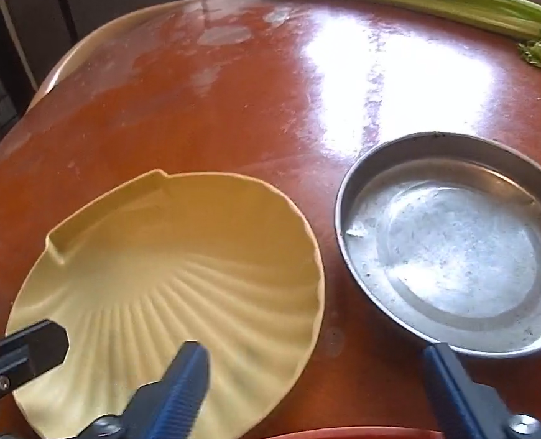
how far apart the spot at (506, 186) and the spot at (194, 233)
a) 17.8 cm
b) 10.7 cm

a)

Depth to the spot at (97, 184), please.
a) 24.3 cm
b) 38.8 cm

a)

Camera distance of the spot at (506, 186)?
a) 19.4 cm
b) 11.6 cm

a)

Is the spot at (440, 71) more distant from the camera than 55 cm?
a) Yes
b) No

b)

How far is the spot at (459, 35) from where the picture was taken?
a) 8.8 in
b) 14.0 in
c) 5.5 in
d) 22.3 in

b)

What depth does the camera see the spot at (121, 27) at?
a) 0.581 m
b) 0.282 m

a)

